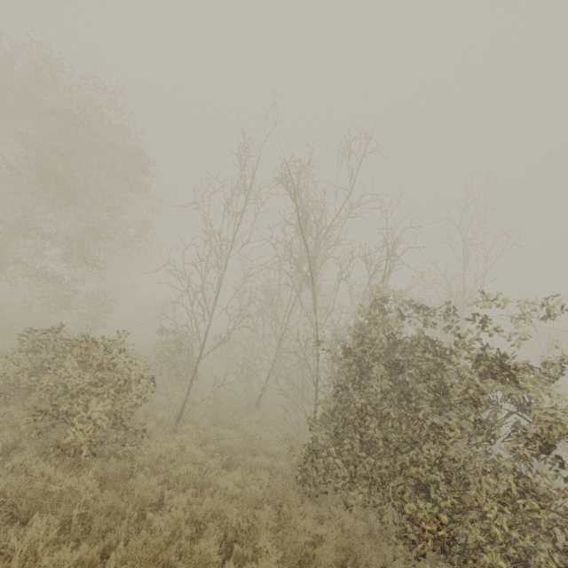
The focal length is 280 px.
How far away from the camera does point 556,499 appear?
5410 mm

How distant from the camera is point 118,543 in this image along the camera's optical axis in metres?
4.83

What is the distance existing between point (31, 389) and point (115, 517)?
5.19 metres

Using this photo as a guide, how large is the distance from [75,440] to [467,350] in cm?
820

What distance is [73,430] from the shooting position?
575 cm

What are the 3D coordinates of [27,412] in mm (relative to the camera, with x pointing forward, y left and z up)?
(6734, 6071, -3041)

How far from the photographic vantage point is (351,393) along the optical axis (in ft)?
26.4

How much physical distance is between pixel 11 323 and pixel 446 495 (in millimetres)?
18735

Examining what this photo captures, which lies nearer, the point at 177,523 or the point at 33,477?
the point at 33,477

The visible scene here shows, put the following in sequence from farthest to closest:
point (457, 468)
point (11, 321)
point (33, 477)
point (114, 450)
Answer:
point (11, 321) > point (114, 450) > point (457, 468) > point (33, 477)

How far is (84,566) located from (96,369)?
4.34 metres

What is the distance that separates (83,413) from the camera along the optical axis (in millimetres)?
5934

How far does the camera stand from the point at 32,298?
48.7 ft

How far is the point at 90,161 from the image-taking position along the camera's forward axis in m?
16.2

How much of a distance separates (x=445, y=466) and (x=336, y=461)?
7.71 ft

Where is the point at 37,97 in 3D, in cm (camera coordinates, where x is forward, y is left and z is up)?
(1428, 1238, 939)

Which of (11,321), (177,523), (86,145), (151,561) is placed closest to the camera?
(151,561)

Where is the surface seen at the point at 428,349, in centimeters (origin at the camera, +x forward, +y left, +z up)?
(719, -365, -165)

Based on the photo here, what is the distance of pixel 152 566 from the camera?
4.41 meters

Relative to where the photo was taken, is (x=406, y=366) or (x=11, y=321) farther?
(x=11, y=321)

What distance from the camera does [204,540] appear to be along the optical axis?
5238 millimetres

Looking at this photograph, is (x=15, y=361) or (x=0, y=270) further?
(x=0, y=270)

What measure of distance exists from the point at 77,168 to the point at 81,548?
14.7m
